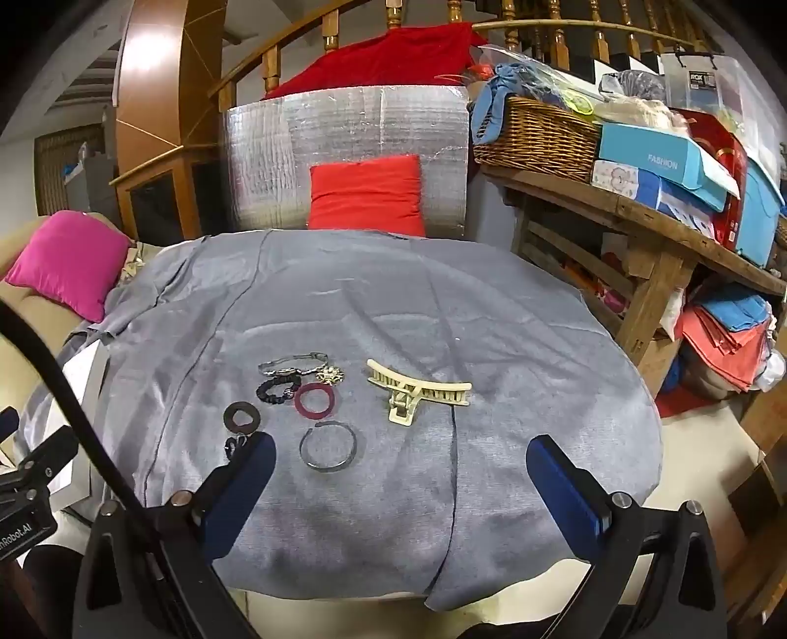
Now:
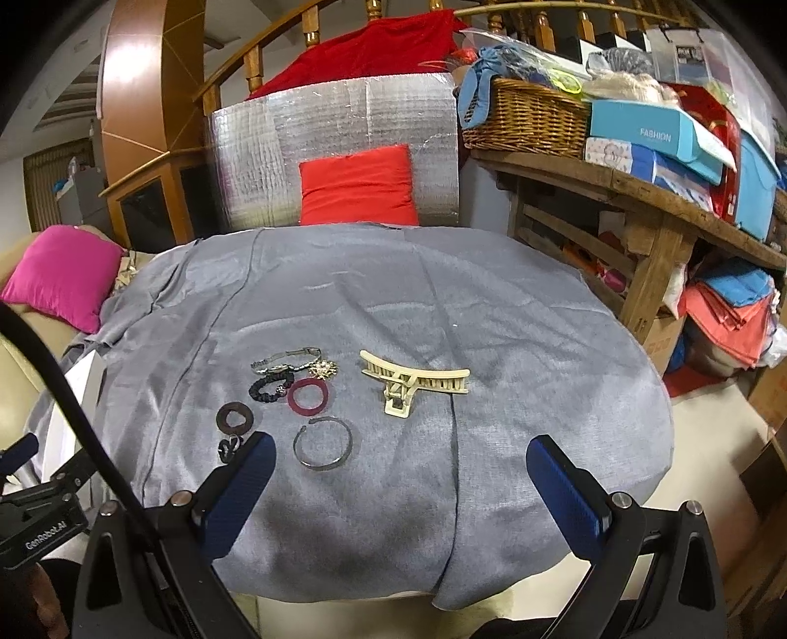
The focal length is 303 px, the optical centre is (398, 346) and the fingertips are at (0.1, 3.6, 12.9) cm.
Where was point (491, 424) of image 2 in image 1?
[489, 436]
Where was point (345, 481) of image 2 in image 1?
[347, 484]
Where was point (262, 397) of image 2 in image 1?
[270, 398]
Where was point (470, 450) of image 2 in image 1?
[469, 459]
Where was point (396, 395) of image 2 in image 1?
[401, 404]
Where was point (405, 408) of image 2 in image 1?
[408, 416]
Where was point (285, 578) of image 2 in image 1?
[284, 574]
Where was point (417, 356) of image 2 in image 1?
[421, 367]
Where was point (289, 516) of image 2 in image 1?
[293, 514]
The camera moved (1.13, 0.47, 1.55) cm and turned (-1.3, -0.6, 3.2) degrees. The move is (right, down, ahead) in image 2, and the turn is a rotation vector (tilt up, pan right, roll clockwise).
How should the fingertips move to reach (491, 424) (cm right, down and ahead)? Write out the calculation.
In image 1: (489, 436)
Lens distortion: small
Corrected for the turn = (489, 436) rotated by (1.3, 0.6, -3.2) degrees = (497, 424)
Disparity in x = 497 - 491 = 6 px, too small to triangulate
Depth by eye: about 28.4 cm
Right of the camera: about 9.2 cm
Down from the camera: about 7.8 cm
Offset = (right, down, depth) - fingertips = (9.2, 7.8, 28.4) - (0.1, 3.6, 12.9) = (9.1, 4.2, 15.5) cm
Between the fingers? no
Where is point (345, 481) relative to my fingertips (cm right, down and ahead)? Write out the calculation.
In image 1: (347, 484)
Lens distortion: too large to triangulate
Depth by eye: about 25.8 cm
Right of the camera: about -5.0 cm
Down from the camera: about 12.6 cm
Offset = (right, down, depth) - fingertips = (-5.0, 12.6, 25.8) - (0.1, 3.6, 12.9) = (-5.1, 9.0, 12.9) cm
Between the fingers? no
